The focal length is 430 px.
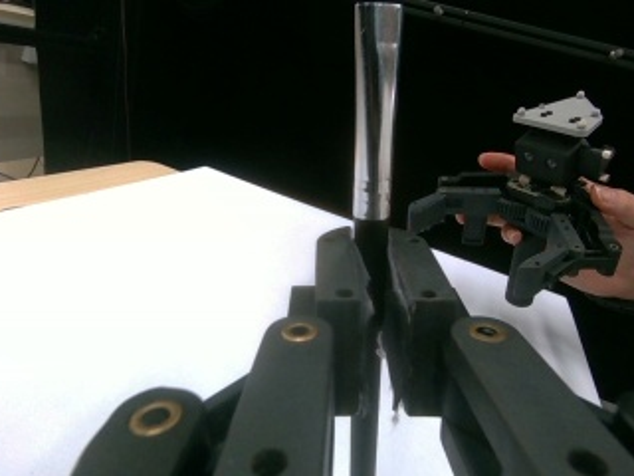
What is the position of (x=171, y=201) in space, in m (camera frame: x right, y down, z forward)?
(-0.161, -0.040, 0.478)

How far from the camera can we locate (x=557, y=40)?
95.3 cm

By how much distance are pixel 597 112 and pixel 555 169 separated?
0.155ft

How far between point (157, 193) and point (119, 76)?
3.409 feet

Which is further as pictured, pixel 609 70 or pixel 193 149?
pixel 193 149

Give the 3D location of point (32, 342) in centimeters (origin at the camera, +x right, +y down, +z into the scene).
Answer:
(-16.0, 5.9, 24.4)

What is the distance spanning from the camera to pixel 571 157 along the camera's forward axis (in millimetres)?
289

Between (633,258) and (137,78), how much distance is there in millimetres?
1421

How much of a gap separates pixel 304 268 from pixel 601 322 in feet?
3.37

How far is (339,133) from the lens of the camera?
1.24m

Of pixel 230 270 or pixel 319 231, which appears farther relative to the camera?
pixel 319 231

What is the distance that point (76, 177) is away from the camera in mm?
526

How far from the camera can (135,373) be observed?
241mm

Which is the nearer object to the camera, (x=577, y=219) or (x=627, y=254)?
(x=577, y=219)

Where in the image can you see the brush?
[375, 149]

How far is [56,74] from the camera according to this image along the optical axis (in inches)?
46.62

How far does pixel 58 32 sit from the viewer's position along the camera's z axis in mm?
1148

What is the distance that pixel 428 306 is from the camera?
0.07 metres
